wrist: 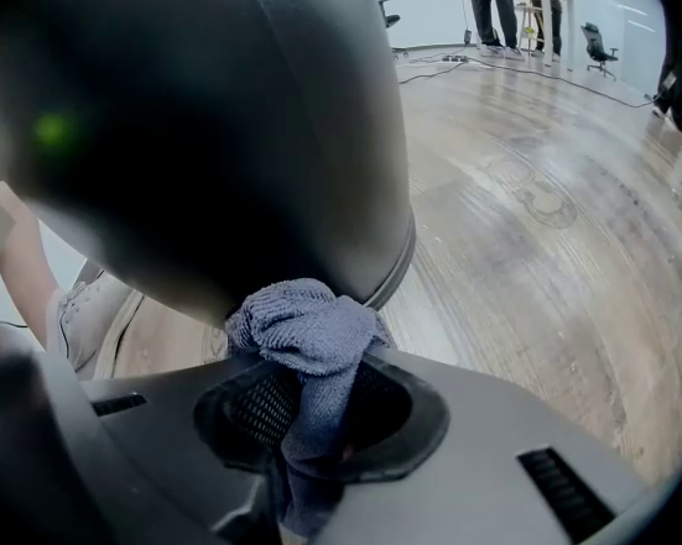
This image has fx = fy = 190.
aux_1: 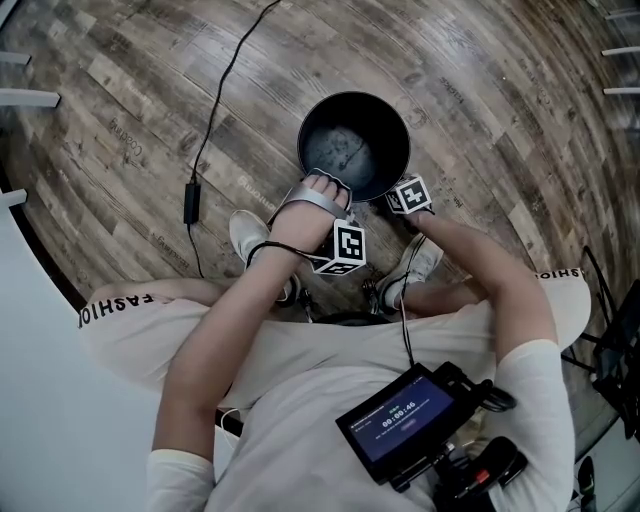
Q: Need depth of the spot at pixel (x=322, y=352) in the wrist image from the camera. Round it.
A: about 7 cm
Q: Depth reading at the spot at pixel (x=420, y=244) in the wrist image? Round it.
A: about 14 cm
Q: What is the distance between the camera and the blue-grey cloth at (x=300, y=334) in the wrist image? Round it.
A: about 8 cm
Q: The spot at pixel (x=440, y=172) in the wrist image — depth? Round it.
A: about 17 cm
